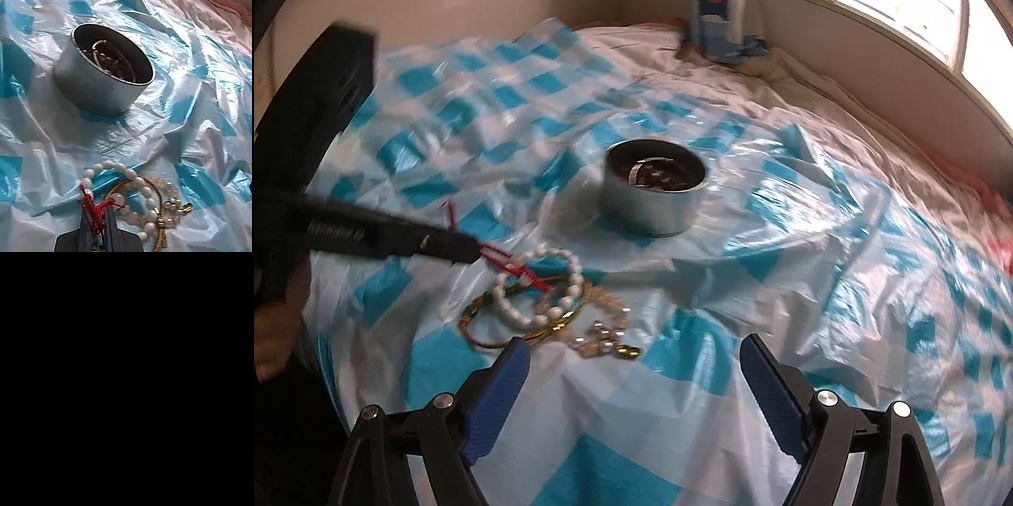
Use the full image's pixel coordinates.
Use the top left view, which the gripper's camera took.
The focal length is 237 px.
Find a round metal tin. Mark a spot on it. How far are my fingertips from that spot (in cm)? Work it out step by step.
Where the fingertips would meet: pixel (93, 216), depth ≈ 13.1 cm
Round metal tin: pixel (96, 85), depth ≈ 20.7 cm
Ahead = object depth − fingertip depth = 20.7 − 13.1 = 7.6 cm
Right of the fingertips ≈ 0.2 cm
Down from the fingertips ≈ -9.7 cm
Distance = √(ahead² + right² + down²) = √(7.6² + 0.2² + (-9.7)²) = 12.3 cm
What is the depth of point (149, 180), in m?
0.21
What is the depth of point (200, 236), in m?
0.19
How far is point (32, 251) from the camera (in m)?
0.13
